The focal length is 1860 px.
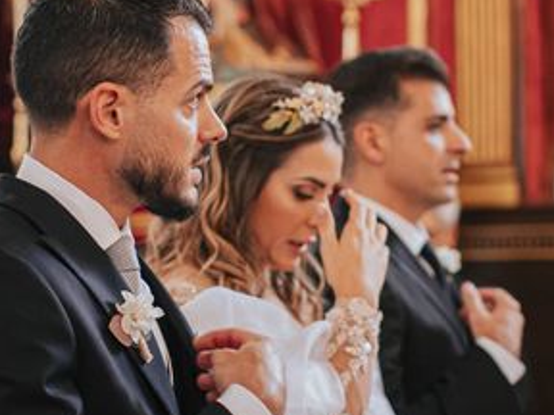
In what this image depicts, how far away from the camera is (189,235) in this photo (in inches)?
116

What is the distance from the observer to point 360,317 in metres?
2.81

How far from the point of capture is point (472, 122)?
721cm

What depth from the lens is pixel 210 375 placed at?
2.16 m

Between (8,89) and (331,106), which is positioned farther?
(8,89)

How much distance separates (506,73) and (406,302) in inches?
157

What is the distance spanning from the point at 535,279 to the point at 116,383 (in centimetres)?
502

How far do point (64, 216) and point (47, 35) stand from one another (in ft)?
0.72

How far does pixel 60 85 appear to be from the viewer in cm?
219

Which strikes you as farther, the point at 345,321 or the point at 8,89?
the point at 8,89

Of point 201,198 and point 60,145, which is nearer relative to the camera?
point 60,145

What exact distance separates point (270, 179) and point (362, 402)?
1.32ft

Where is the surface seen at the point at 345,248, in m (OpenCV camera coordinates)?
(0.11, 0.07, 2.96)

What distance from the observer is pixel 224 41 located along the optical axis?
23.8 ft

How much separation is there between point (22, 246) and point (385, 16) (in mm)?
5402

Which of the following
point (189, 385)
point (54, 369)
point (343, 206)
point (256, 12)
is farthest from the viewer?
point (256, 12)

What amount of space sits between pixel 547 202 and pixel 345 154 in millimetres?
3812

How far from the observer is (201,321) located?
2.72m

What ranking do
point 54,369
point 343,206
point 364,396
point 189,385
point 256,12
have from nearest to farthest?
point 54,369, point 189,385, point 364,396, point 343,206, point 256,12

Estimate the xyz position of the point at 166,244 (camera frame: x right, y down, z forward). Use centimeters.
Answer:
(-18, 6, 298)

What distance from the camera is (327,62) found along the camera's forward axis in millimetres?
7568

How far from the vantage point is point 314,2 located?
7594 mm

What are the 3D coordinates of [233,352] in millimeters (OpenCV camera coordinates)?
(-50, 168, 2144)
